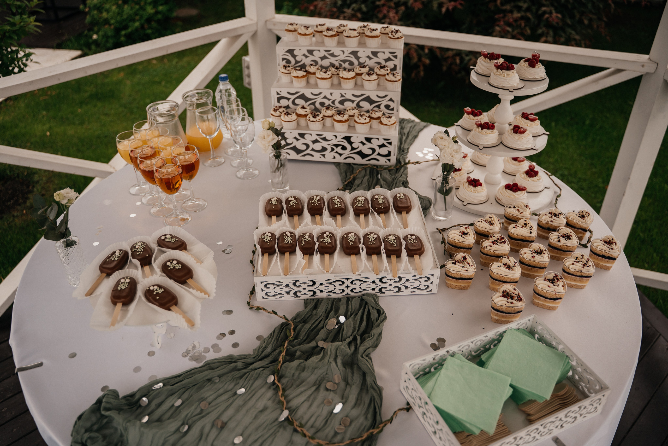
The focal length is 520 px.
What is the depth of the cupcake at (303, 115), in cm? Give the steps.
Edges: (303, 104), (303, 126)
Real size ≈ 7.1 cm
Size in the image = 126 - 104 = 22 px
Distance = focal length * real size / size in the image = 520 * 7.1 / 22 = 167.8 cm
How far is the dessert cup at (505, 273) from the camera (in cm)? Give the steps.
Edges: (512, 257), (491, 290)
Real size ≈ 8.7 cm
Size in the image = sqrt((512 - 491)^2 + (290 - 257)^2) = 39 px
Distance = focal length * real size / size in the image = 520 * 8.7 / 39 = 116.0 cm
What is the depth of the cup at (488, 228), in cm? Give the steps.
Edges: (475, 237), (501, 222)
Real size ≈ 7.7 cm
Size in the image = sqrt((501 - 475)^2 + (237 - 222)^2) = 30 px
Distance = focal length * real size / size in the image = 520 * 7.7 / 30 = 133.5 cm
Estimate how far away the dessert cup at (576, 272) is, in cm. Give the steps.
Edges: (578, 252), (578, 288)
Real size ≈ 8.1 cm
Size in the image = 288 - 252 = 36 px
Distance = focal length * real size / size in the image = 520 * 8.1 / 36 = 117.0 cm
